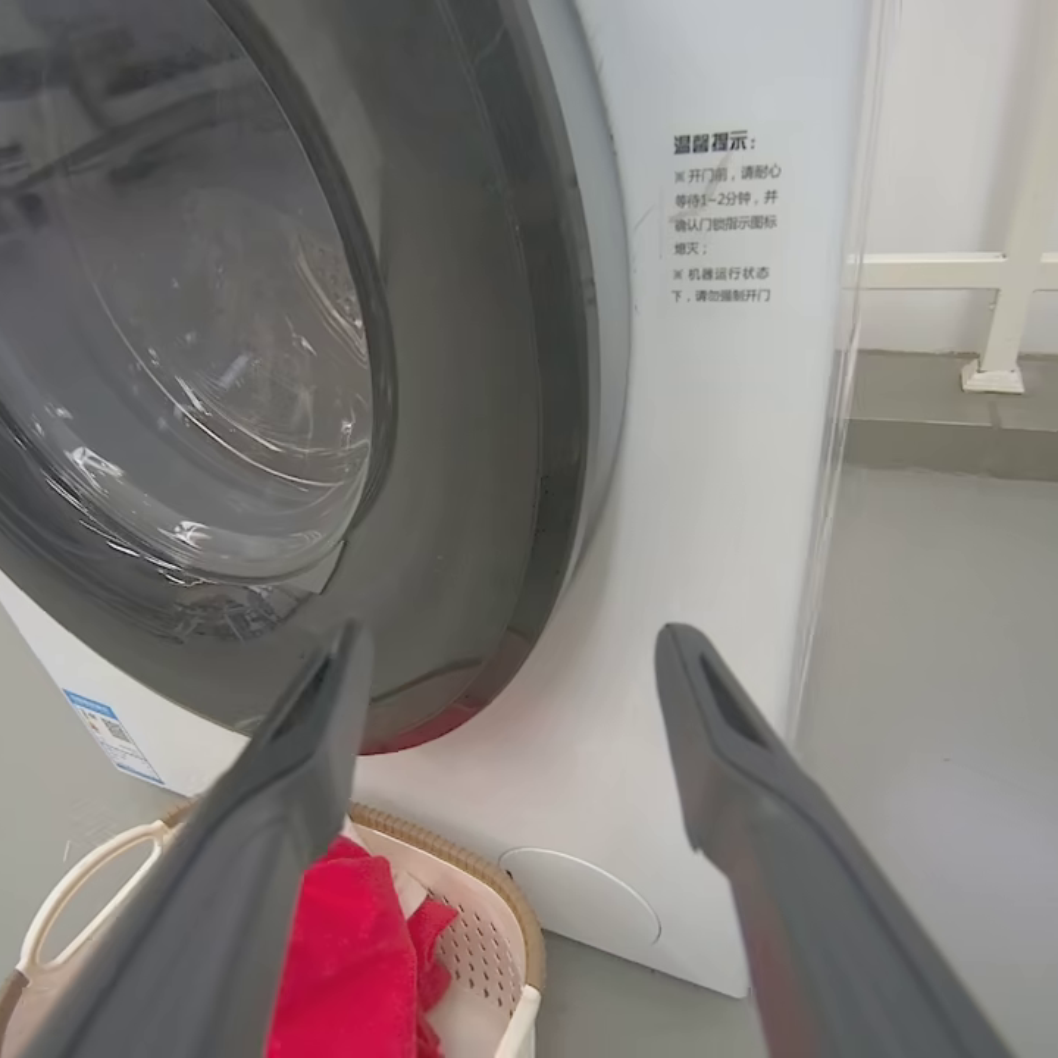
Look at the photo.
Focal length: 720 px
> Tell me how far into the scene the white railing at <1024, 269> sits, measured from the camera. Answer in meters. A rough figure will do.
0.95 meters
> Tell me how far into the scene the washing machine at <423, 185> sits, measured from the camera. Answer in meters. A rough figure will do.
0.20 meters
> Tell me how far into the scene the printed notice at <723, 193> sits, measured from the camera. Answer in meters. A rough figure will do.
0.21 meters
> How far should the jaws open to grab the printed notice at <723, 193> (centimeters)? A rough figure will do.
4 centimeters
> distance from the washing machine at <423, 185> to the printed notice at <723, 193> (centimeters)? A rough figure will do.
9 centimeters
